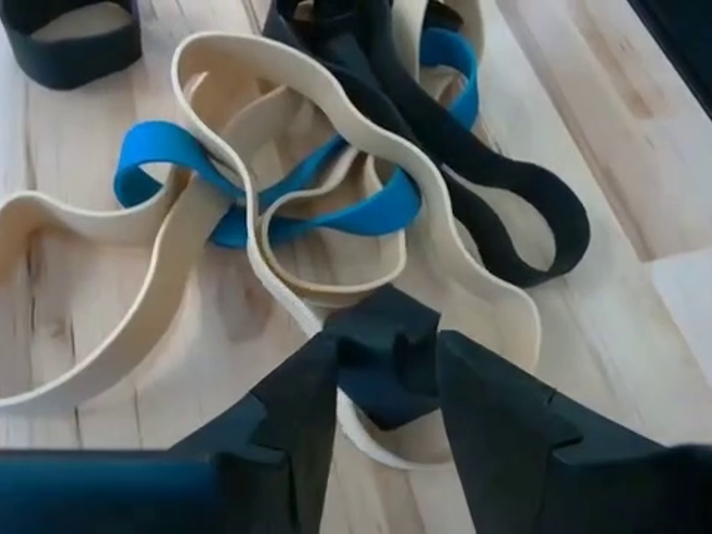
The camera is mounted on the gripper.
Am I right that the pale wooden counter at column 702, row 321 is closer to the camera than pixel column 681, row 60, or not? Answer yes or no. Yes.
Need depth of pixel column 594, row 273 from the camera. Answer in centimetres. 18.2 cm.
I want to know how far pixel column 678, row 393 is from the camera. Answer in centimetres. 16.9 cm.
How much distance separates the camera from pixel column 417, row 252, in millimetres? 162 mm.
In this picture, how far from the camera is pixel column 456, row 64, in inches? 7.4 in.
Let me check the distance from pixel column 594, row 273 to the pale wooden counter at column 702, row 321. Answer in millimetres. 48 mm.
